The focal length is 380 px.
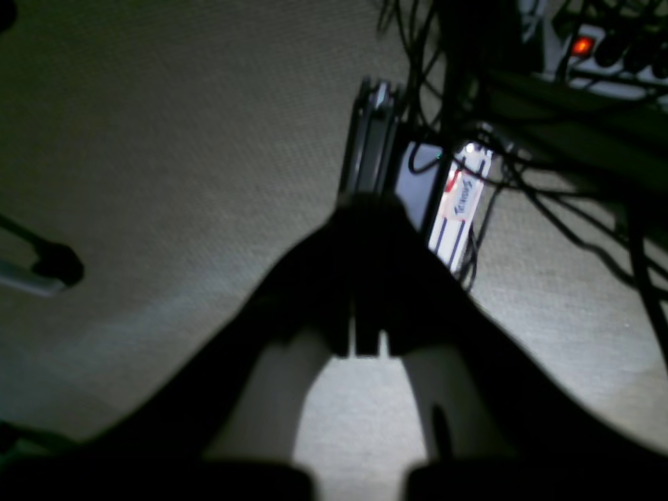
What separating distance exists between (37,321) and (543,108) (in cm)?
97.7

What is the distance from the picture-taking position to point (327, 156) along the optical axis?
0.62 m

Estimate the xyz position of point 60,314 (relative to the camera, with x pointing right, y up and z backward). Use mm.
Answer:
(-548, -131, -812)

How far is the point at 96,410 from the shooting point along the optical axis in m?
0.94

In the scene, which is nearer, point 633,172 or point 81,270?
point 633,172

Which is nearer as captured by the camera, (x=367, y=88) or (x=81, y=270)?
(x=367, y=88)

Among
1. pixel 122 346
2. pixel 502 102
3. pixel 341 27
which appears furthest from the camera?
pixel 122 346

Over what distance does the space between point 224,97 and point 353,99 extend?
194mm

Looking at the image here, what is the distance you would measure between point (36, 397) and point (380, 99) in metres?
1.02

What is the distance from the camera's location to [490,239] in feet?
2.22

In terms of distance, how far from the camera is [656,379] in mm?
809

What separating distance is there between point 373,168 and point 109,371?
2.442 feet

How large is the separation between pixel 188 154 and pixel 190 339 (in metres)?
0.40

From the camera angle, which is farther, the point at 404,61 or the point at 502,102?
the point at 404,61

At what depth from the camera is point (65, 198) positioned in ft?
2.26

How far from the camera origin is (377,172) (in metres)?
0.59

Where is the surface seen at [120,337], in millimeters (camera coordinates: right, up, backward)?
(-445, -184, -833)

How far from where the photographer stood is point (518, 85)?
13.61 inches

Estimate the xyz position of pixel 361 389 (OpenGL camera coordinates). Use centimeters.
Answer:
(6.6, -32.5, -87.9)

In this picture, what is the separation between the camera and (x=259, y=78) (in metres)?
0.57

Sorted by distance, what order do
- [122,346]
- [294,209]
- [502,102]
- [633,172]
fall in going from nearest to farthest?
[633,172]
[502,102]
[294,209]
[122,346]

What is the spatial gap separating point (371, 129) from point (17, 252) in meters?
0.69

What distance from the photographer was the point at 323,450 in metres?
0.99
